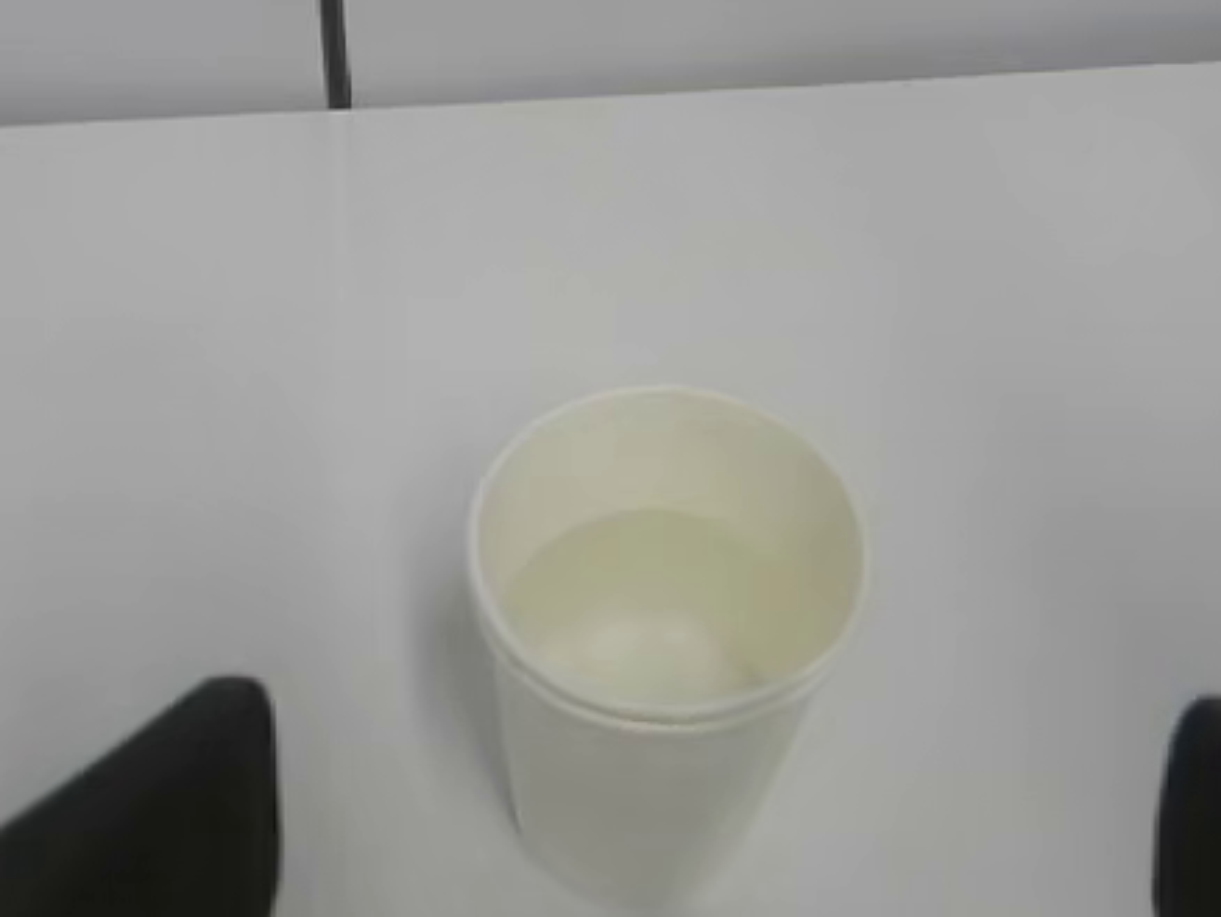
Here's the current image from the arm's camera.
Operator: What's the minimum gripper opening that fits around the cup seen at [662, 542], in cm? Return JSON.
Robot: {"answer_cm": 6.2}
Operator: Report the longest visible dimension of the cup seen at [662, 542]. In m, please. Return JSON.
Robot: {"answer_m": 0.093}
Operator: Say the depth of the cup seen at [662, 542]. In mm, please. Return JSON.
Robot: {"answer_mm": 283}
